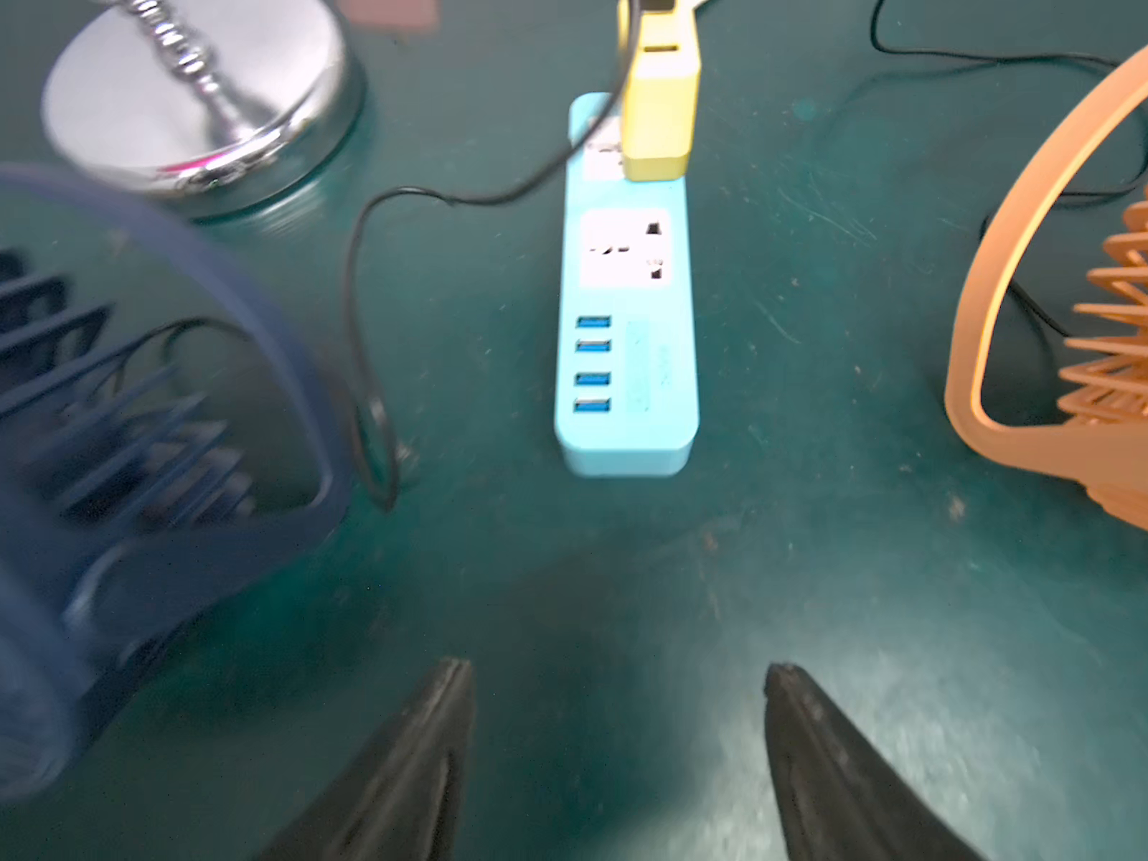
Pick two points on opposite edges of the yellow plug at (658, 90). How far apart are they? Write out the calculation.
Actual size: about 2.4 cm
Edges: (626, 87), (697, 94)
Apparent size = sqrt((697 - 626)^2 + (94 - 87)^2) = 71 px
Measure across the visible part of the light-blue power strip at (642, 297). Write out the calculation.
Actual size: about 4.7 cm
Edges: (561, 297), (691, 297)
Apparent size = 691 - 561 = 130 px
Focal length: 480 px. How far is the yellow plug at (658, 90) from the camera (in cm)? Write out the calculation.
Distance = focal length * actual size / apparent size = 480 * 2.4 / 71 = 16.2 cm
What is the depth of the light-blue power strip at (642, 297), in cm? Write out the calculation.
Distance = focal length * actual size / apparent size = 480 * 4.7 / 130 = 17.4 cm
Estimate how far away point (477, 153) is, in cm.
23.8
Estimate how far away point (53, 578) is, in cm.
9.3
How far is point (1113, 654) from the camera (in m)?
0.162
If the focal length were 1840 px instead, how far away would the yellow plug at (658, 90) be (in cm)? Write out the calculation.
Distance = focal length * actual size / apparent size = 1840 * 2.4 / 71 = 62.2 cm
